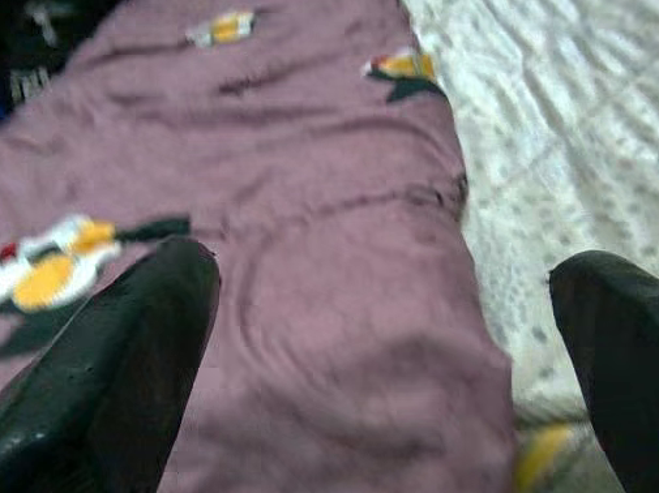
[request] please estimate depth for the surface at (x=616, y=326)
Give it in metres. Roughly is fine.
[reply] 0.08 m.
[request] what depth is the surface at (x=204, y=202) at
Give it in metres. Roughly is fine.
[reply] 0.36 m.
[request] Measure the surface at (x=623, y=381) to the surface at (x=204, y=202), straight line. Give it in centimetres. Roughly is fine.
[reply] 32 cm.
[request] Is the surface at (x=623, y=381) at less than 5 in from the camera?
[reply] Yes.
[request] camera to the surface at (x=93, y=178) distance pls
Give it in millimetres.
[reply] 431 mm.
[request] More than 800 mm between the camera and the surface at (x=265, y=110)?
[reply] No.
